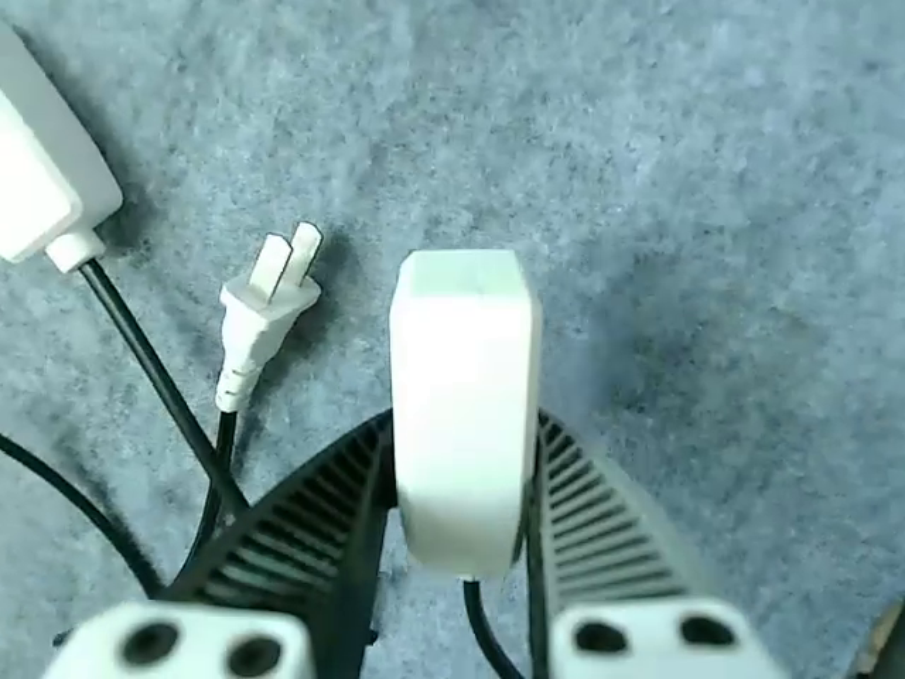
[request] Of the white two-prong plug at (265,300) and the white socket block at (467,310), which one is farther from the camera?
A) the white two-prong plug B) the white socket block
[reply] A
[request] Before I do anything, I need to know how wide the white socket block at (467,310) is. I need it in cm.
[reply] 2.3 cm
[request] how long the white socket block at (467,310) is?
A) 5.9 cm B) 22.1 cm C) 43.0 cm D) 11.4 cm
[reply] A
